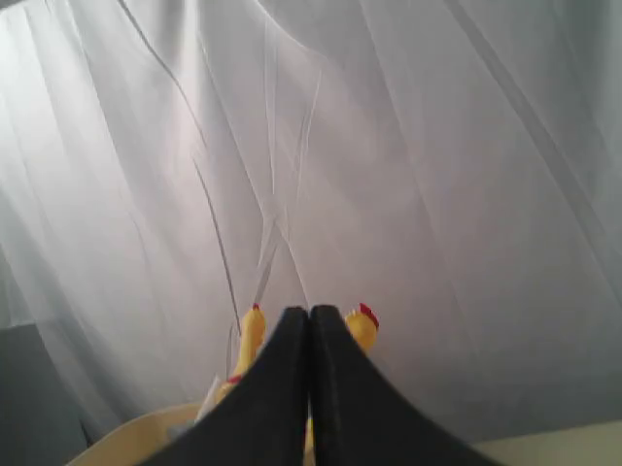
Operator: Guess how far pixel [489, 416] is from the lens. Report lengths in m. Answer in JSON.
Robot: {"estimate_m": 0.792}
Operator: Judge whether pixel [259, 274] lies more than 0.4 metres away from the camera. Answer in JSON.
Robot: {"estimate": true}
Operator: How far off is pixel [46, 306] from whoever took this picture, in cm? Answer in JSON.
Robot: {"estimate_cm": 106.8}
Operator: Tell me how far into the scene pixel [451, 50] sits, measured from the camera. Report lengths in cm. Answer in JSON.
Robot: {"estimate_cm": 76.0}
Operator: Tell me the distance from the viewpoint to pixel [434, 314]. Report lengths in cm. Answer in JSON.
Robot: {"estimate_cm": 80.4}
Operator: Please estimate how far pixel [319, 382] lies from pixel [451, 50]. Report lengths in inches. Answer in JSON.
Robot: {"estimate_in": 30.0}
